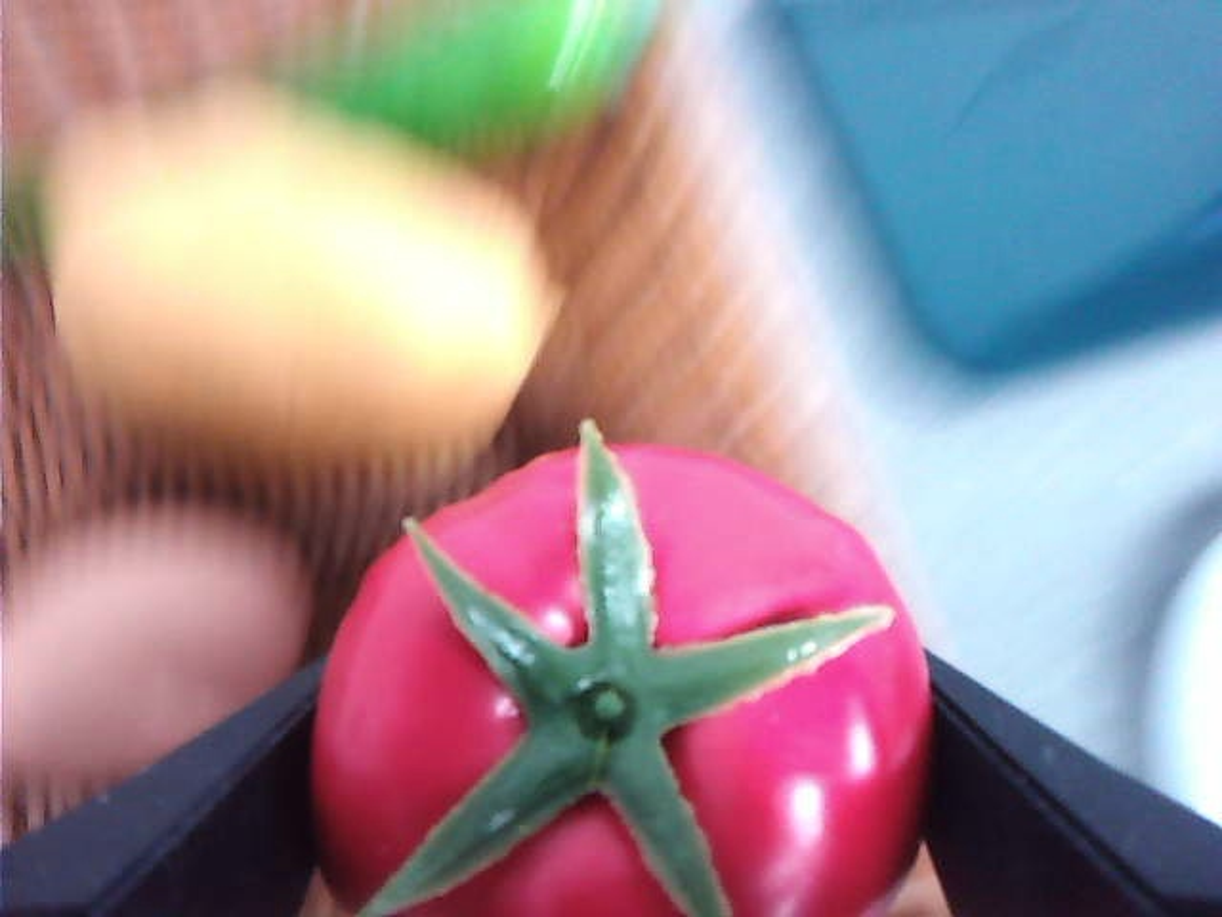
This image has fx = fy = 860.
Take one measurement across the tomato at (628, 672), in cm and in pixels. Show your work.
Real size ≈ 7.2 cm
Endpoints: (327, 672), (927, 672)
Size in the image = 927 - 327 = 600 px
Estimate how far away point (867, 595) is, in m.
0.107
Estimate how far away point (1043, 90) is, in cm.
35.1
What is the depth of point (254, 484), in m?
0.211
